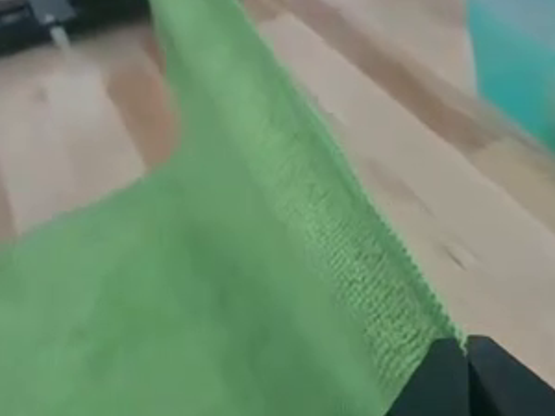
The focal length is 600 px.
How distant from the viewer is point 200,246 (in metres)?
0.355

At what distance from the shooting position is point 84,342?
1.066 ft

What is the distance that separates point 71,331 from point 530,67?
0.979 feet

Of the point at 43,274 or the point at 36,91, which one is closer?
the point at 43,274

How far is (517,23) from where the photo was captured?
412mm

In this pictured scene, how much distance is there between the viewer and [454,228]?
0.323 metres

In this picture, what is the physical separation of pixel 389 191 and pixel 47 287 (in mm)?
200

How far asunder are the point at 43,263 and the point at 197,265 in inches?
3.76

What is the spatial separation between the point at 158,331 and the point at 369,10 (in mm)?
356

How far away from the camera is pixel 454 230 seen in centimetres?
32.2

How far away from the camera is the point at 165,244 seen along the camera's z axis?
367 mm

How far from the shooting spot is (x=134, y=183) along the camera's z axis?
417 mm

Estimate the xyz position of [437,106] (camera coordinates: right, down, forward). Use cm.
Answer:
(11.1, -7.1, 41.3)

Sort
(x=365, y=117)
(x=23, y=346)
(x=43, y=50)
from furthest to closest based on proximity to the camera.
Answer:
1. (x=43, y=50)
2. (x=365, y=117)
3. (x=23, y=346)

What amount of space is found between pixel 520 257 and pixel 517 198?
47 millimetres

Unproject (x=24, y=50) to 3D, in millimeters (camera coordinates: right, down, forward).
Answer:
(-221, -139, 606)

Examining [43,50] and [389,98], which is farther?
[43,50]

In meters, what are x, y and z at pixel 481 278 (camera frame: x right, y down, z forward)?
(0.104, 0.035, 0.293)

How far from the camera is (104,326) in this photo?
0.329 m

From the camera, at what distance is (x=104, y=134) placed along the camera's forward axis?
1.556 feet

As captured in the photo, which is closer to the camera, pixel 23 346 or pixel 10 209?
pixel 23 346

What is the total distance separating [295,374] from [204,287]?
0.275ft

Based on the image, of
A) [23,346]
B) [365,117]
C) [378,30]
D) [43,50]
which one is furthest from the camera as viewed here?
[43,50]
